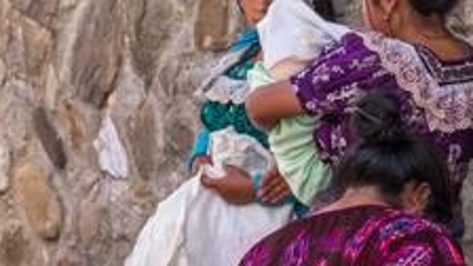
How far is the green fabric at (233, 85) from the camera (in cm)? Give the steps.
Endpoints: (253, 30), (263, 146)
Real size ≈ 35.9 cm
Size in pixels = √((263 − 253)² + (146 − 30)²) = 116 px
Focal length ≈ 3120 px
Distance = focal length × real size / size in pixels = 3120 × 35.9 / 116 = 965.6 cm
